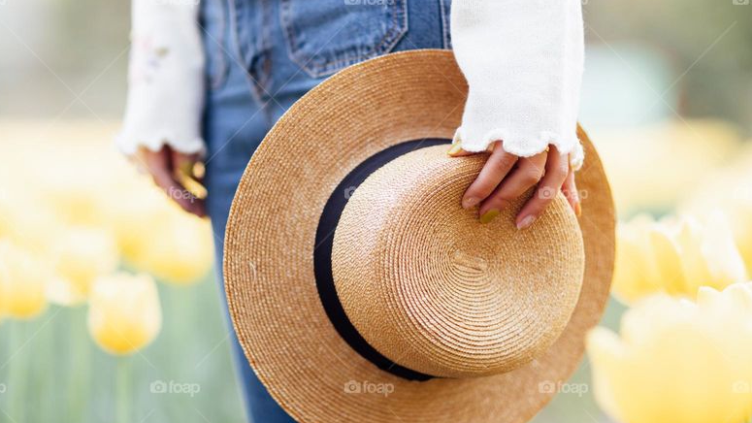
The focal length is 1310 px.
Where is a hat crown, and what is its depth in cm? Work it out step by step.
Position in the image: (453, 270)
Endpoints: (339, 223), (570, 316)
Apparent size = sqrt((570 - 339)**2 + (316 - 223)**2) = 249 px
Physical size ~ 20.3 cm
Depth = focal length * physical size / apparent size = 1310 * 20.3 / 249 = 106.8 cm
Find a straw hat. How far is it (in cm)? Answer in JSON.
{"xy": [405, 272], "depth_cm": 104.2}
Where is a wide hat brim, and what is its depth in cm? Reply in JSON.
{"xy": [300, 309], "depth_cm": 111.0}
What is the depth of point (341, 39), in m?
1.12
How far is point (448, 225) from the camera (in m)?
1.07
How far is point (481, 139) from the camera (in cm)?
103.2
